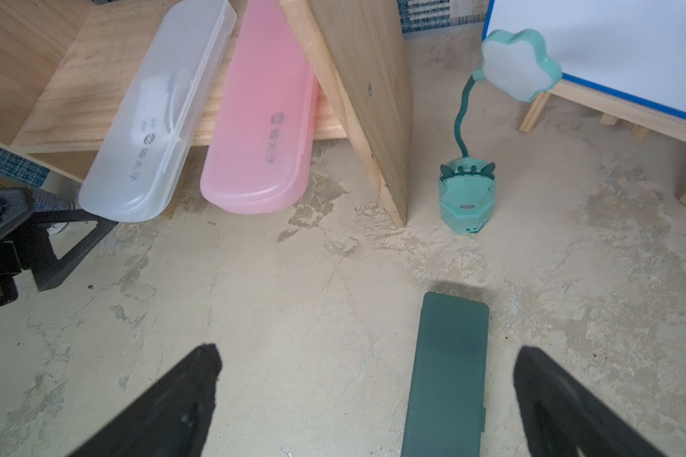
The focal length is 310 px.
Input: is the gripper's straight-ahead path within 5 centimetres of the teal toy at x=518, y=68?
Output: no
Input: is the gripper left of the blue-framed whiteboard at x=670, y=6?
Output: yes
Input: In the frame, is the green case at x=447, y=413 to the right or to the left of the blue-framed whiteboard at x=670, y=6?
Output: left
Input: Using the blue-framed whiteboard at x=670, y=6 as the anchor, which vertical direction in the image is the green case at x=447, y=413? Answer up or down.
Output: down
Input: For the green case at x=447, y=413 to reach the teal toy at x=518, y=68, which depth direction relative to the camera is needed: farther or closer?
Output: closer
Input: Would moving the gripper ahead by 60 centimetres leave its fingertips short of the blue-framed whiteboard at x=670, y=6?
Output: no
